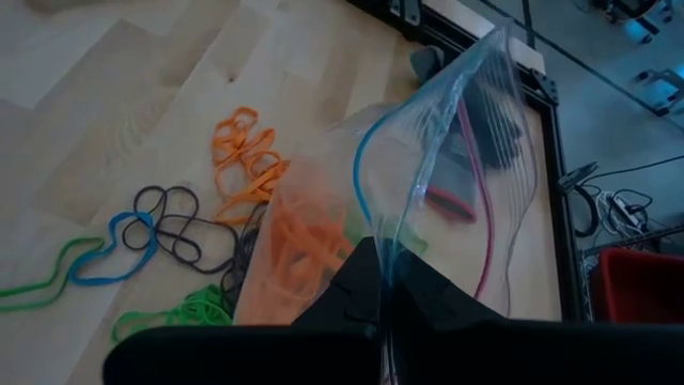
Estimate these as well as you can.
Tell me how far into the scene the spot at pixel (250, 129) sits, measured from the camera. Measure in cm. approx. 36.4 cm
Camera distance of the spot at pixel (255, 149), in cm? approx. 35.6 cm
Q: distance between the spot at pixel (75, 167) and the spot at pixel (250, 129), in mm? approx. 154 mm
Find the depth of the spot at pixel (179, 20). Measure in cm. approx. 38.7 cm
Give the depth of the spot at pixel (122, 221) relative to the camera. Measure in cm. approx. 27.8 cm
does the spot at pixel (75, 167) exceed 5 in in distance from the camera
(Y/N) Y
